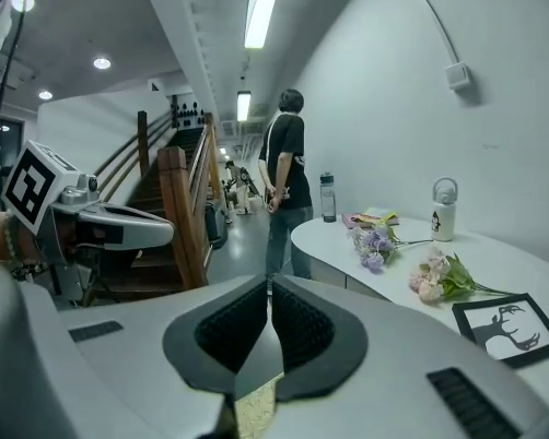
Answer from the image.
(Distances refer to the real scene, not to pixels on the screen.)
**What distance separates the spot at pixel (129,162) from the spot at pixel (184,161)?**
2.23 m

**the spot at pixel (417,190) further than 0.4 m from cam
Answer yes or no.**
Yes

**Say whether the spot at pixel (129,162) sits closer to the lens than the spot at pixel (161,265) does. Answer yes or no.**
No

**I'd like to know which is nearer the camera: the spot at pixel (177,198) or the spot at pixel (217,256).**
The spot at pixel (177,198)

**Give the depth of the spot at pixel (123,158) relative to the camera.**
1.97 m

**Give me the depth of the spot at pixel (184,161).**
1.02 m

